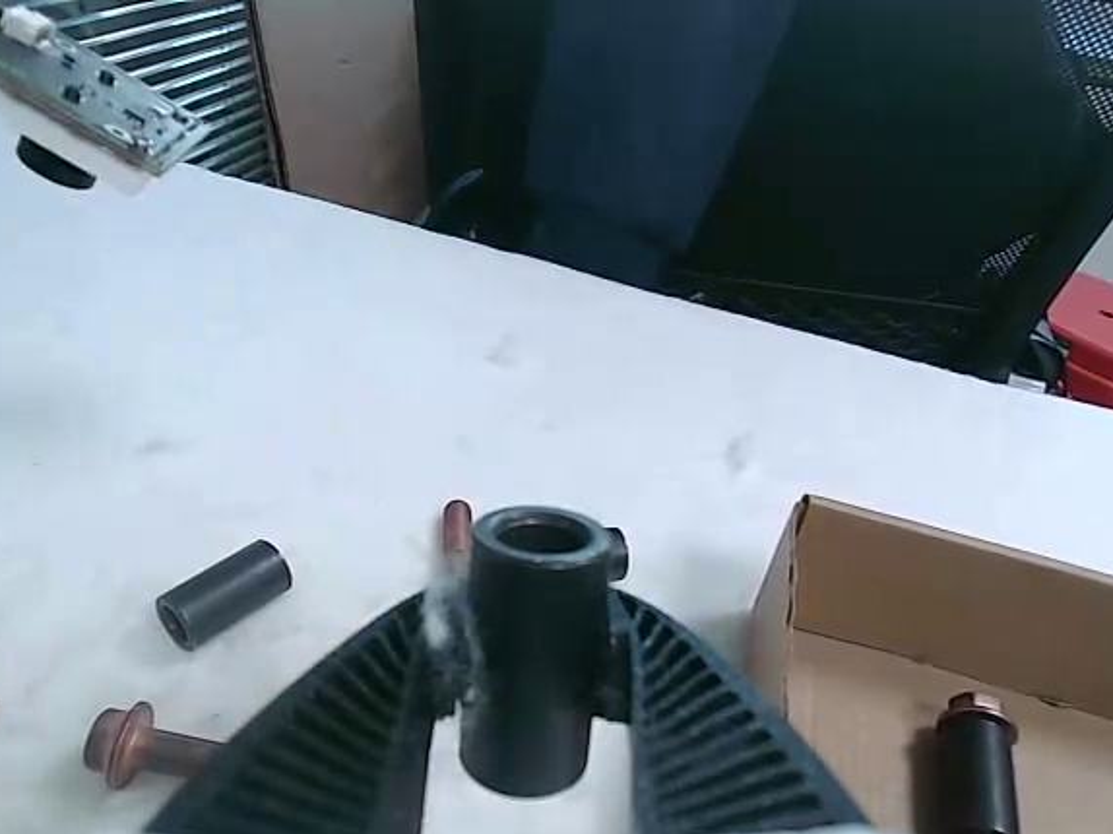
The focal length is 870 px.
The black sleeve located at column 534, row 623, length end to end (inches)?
1.6 in.
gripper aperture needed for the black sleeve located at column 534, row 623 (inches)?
0.8 in.
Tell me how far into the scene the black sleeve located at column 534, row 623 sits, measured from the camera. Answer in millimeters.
115 mm.
